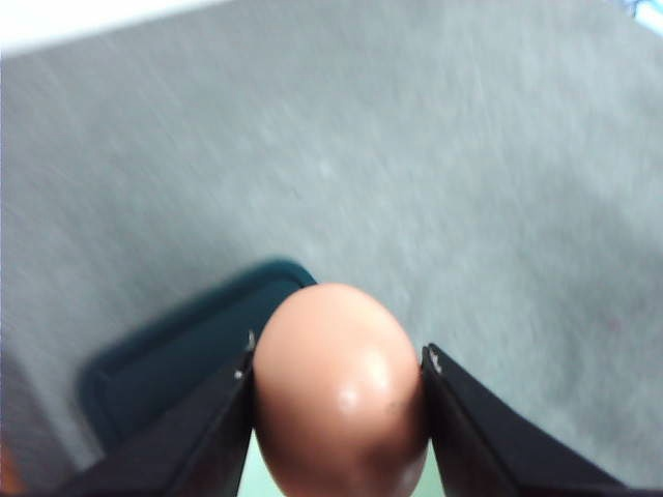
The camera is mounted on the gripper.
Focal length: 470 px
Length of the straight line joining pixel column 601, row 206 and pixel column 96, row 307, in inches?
17.2in
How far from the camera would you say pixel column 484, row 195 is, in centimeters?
43.4cm
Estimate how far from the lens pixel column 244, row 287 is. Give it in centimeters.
33.9cm
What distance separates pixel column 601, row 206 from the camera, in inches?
17.6in
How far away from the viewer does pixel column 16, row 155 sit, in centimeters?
38.4cm
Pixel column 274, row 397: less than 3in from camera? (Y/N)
N
